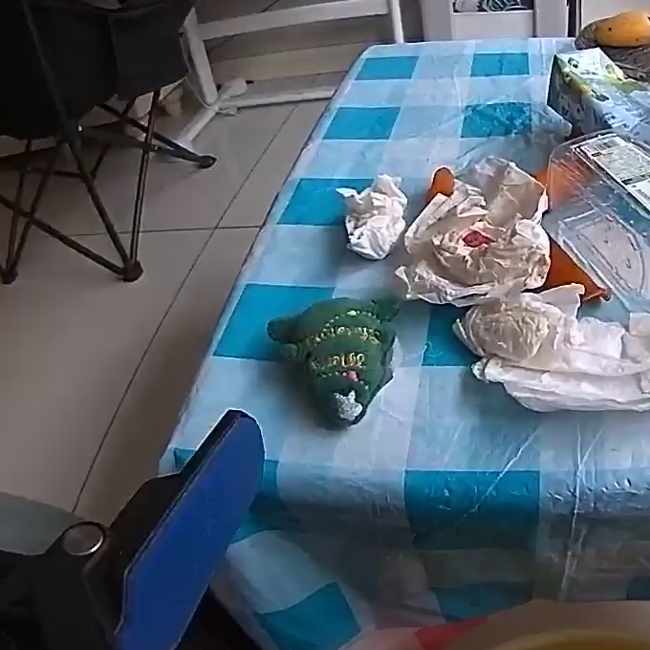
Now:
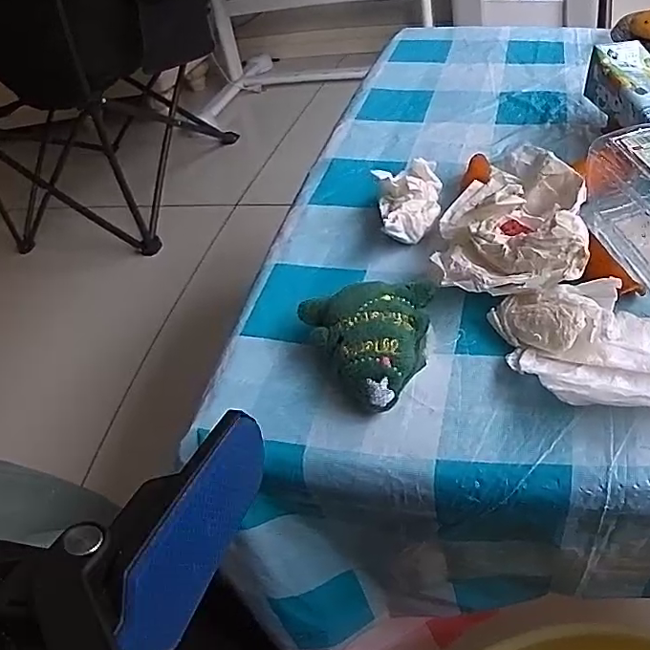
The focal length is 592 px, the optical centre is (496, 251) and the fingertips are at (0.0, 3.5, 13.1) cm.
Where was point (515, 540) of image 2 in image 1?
[490, 547]
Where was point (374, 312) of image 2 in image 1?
[340, 327]
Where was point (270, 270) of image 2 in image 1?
[242, 290]
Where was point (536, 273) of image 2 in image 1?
[499, 283]
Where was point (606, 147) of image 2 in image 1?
[566, 155]
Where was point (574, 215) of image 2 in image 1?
[534, 224]
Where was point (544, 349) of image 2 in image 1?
[509, 357]
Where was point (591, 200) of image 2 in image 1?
[553, 208]
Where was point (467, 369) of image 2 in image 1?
[435, 380]
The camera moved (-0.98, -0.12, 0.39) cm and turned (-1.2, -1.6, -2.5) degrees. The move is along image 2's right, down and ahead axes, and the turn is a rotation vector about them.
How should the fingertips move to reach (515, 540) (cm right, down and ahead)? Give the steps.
Same point in image 1: (490, 547)
Lens distortion: too large to triangulate
Depth ≈ 23.7 cm
Right of the camera ≈ 0.8 cm
Down from the camera ≈ 12.7 cm
From the fingertips = (right, down, depth) - fingertips = (0.8, 12.7, 23.7) - (0.0, 3.5, 13.1) = (0.8, 9.2, 10.6) cm
Between the fingers? no
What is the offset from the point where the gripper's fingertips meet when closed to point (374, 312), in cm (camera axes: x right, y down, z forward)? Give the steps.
Same point in image 1: (340, 327)
Lens distortion: too large to triangulate
Depth ≈ 25.4 cm
Right of the camera = (x - centre x) * depth / focal length = (374 - 496) * 25.4 / 592 = -5.2 cm
Down from the camera = (y - centre y) * depth / focal length = (312 - 251) * 25.4 / 592 = 2.6 cm
From the fingertips = (right, down, depth) - fingertips = (-5.2, 2.6, 25.4) - (0.0, 3.5, 13.1) = (-5.2, -0.9, 12.3) cm
Between the fingers? no
